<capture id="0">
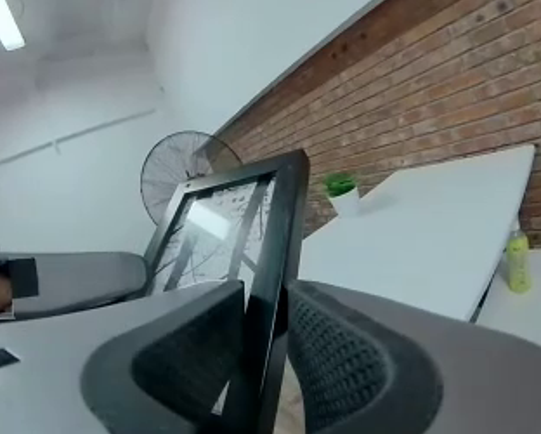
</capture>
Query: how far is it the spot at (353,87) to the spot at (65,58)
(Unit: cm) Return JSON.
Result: {"value_cm": 353.3}
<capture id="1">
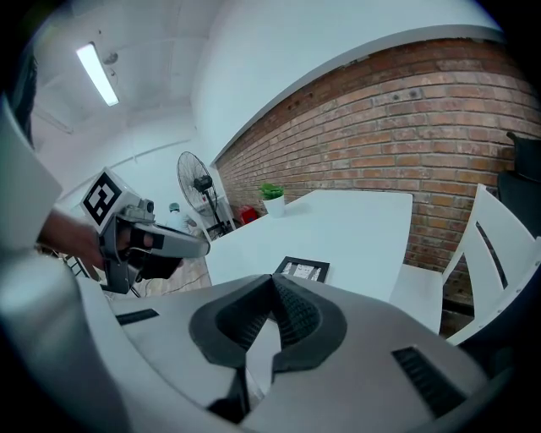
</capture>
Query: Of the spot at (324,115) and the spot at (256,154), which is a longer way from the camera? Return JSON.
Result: {"value": "spot at (256,154)"}
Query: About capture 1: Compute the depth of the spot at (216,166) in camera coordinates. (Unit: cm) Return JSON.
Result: {"value_cm": 266.7}
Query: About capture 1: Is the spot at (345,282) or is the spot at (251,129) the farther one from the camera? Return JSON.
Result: {"value": "spot at (251,129)"}
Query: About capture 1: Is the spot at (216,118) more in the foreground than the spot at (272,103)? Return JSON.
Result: {"value": false}
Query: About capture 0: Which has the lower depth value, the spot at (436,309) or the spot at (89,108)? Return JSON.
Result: {"value": "spot at (436,309)"}
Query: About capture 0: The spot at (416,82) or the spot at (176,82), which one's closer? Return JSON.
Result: {"value": "spot at (416,82)"}
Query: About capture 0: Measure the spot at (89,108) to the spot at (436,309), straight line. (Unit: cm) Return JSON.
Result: {"value_cm": 359.9}
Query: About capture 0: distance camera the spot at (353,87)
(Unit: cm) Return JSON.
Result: {"value_cm": 109.8}
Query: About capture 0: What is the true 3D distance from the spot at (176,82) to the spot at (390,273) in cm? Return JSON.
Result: {"value_cm": 286.2}
